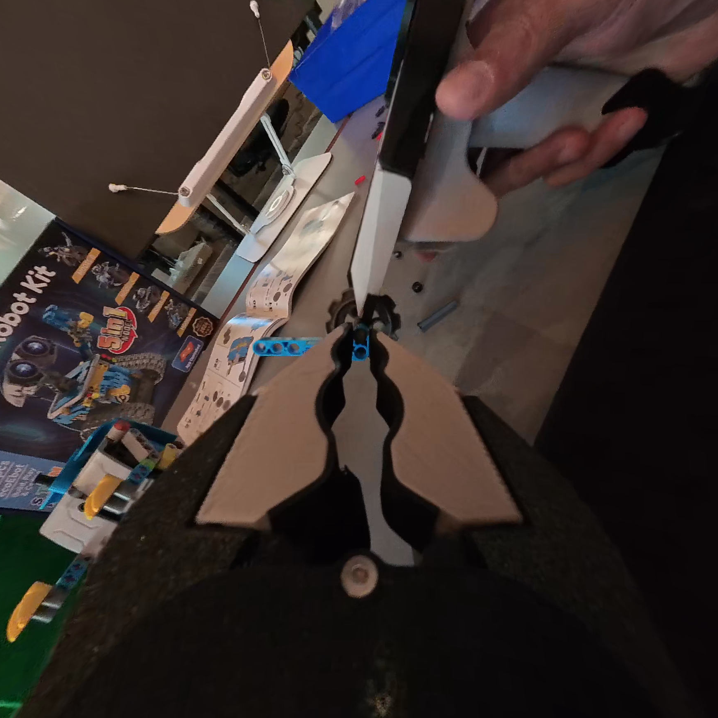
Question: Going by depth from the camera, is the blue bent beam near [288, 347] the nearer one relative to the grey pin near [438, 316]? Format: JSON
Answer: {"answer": true}

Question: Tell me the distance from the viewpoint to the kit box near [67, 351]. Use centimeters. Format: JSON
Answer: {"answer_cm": 40.9}

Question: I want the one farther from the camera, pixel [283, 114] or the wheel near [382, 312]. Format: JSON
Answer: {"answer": "pixel [283, 114]"}

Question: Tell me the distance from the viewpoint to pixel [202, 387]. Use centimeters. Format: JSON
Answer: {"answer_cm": 44.2}

